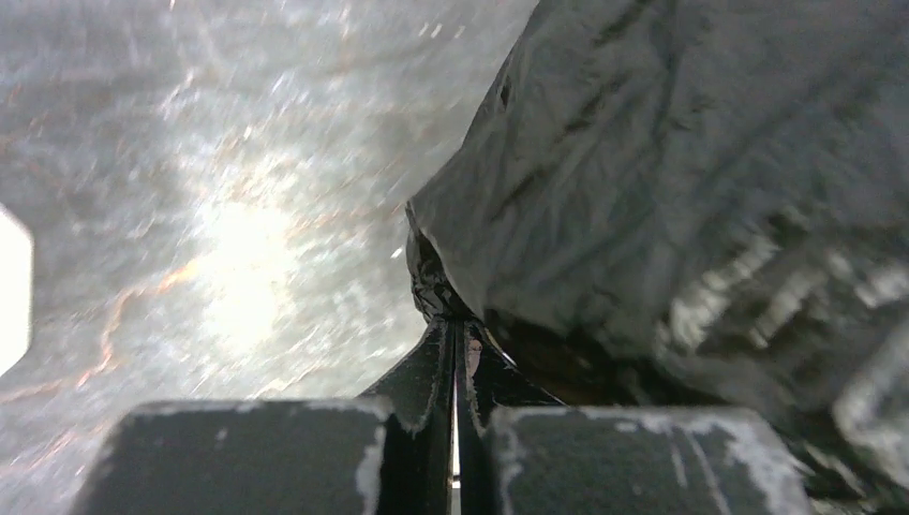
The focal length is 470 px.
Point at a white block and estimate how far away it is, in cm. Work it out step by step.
Location: (17, 246)
Opposite edges: (16, 219), (16, 362)
Size in pixels = 362 − 219 = 143 px
Actual size ≈ 7.6 cm
Distance = focal length × actual size ÷ size in pixels = 470 × 7.6 ÷ 143 = 25.0 cm
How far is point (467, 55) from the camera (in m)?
0.275
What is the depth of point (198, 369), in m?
0.268
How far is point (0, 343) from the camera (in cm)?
24.1
